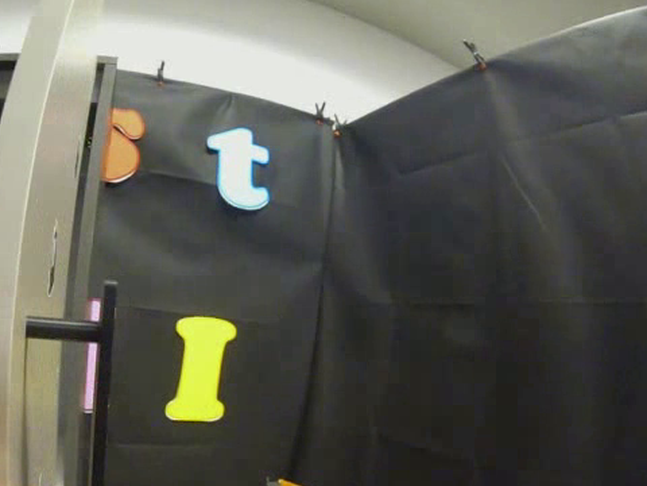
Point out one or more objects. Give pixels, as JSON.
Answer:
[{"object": "black bar handle", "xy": [101, 408]}]

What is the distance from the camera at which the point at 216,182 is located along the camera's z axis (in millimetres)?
1070

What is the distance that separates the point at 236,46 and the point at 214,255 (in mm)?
836

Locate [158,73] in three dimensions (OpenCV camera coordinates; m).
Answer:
(-0.419, -0.562, 1.092)

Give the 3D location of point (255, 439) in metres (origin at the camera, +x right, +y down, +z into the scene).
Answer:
(-0.142, 0.558, 0.987)

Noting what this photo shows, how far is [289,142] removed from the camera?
1.22m

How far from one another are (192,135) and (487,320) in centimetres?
86.1

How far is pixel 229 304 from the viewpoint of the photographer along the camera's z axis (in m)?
1.02

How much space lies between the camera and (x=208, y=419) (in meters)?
0.95

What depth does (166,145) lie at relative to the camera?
1024mm

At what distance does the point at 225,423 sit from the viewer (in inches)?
37.72

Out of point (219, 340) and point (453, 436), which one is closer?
point (453, 436)

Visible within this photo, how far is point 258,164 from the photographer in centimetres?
114.7

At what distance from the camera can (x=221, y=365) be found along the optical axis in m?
0.99

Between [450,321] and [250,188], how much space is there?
0.61 meters

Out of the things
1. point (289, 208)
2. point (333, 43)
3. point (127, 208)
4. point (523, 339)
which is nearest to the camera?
point (523, 339)

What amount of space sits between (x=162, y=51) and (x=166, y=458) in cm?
130.2

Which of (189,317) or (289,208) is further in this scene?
(289,208)
